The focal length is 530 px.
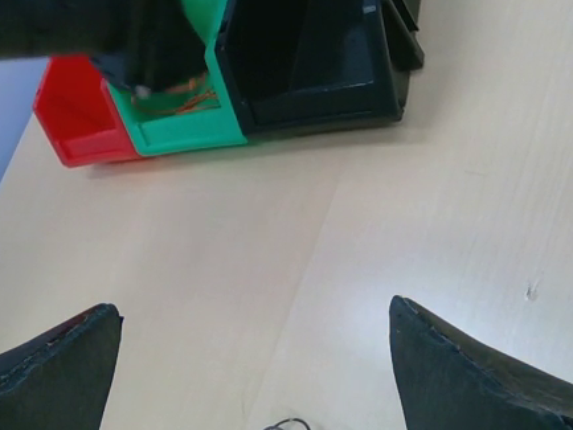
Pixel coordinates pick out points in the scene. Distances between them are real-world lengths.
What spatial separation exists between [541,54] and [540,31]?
1.7 centimetres

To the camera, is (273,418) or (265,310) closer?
(273,418)

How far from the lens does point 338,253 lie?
13.12 inches

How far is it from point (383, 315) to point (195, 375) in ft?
0.476

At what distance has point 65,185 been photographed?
557 millimetres

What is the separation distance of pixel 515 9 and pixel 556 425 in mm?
323

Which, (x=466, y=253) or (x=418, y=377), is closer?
(x=418, y=377)

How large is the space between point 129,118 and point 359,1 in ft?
0.662

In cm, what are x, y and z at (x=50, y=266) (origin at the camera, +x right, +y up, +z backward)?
(-23.7, -5.2, -51.5)

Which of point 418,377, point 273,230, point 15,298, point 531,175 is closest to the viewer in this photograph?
point 418,377

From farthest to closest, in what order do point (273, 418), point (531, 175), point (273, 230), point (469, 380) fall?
point (273, 230)
point (273, 418)
point (531, 175)
point (469, 380)

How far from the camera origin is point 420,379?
117 mm

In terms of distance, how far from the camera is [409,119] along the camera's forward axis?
0.341 metres

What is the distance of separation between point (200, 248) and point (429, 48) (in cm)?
21.6

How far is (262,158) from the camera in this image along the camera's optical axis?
1.321 ft

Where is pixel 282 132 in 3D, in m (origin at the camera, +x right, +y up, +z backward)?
(-0.003, 0.056, -0.364)

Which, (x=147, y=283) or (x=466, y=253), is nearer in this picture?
(x=466, y=253)

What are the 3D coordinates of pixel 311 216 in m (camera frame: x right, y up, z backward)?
(0.017, -0.001, -0.356)

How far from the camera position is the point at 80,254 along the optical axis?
0.494 metres

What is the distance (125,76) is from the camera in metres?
0.343

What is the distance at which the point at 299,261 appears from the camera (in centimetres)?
34.8

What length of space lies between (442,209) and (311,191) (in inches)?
3.73

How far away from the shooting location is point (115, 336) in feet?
0.461
